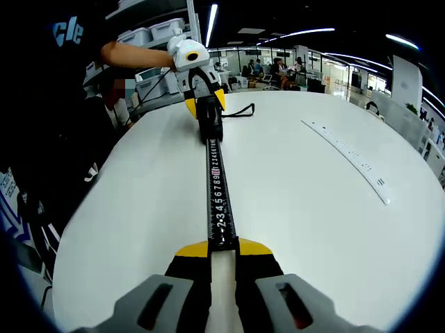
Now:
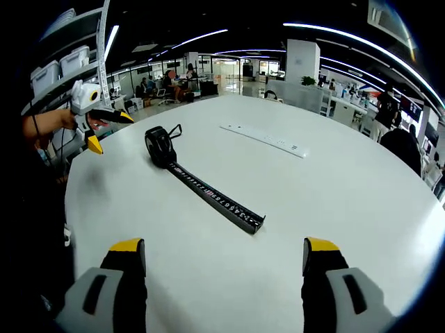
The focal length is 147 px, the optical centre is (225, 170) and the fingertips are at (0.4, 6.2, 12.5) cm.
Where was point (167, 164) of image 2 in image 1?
[207, 139]
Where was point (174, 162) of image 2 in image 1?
[218, 141]
